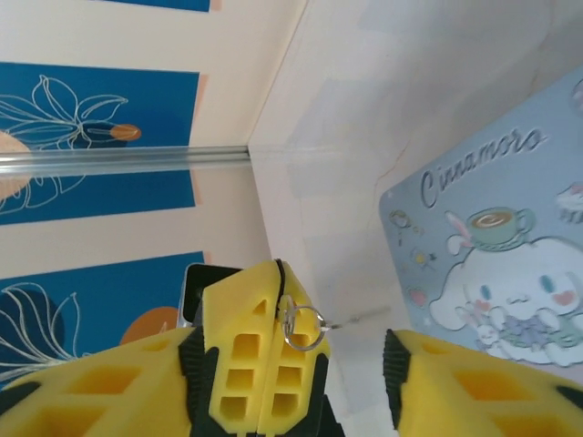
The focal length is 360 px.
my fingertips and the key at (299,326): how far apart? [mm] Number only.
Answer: 44
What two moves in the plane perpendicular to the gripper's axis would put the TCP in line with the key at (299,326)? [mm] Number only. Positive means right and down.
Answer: (2, 26)
